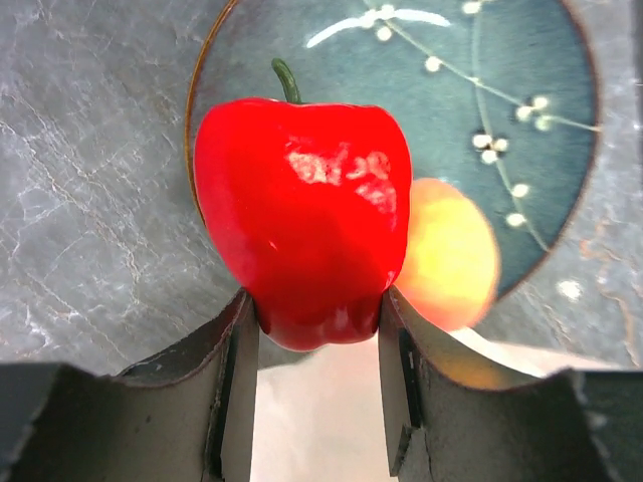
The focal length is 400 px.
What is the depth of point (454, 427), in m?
0.06
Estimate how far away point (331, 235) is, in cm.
11.9
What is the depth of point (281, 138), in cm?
11.0
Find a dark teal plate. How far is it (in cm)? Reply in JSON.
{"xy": [502, 100], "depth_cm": 20.6}
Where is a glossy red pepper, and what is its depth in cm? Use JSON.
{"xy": [301, 216], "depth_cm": 11.5}
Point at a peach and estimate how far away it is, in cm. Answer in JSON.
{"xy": [447, 256], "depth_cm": 17.1}
